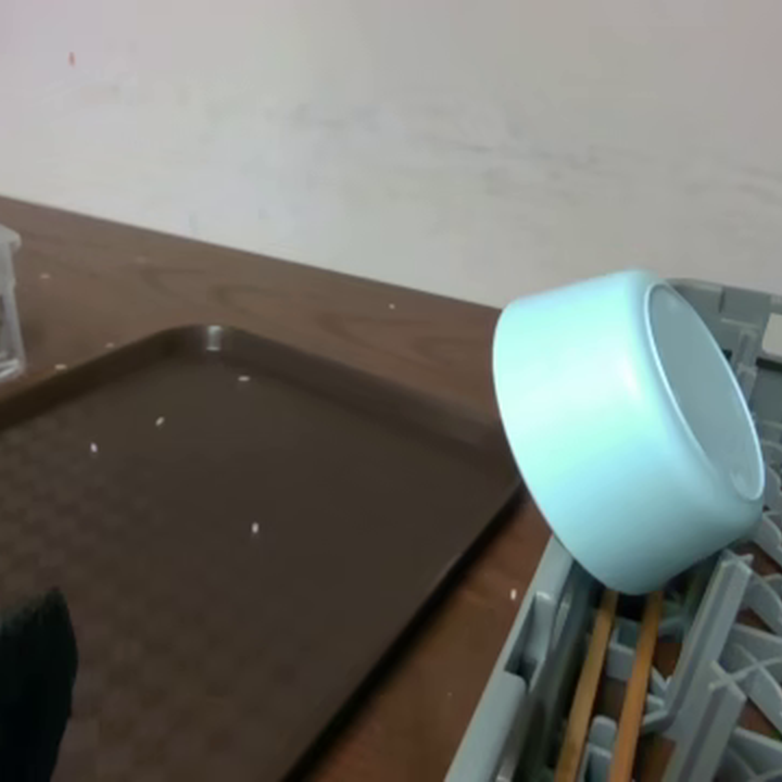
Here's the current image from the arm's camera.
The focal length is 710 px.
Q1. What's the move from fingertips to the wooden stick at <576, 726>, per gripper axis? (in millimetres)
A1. Right 48 mm, then down 146 mm, then forward 109 mm

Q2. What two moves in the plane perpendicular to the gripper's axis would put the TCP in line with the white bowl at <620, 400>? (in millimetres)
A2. Right 52 mm, then down 20 mm

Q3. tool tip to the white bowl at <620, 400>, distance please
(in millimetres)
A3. About 132 mm

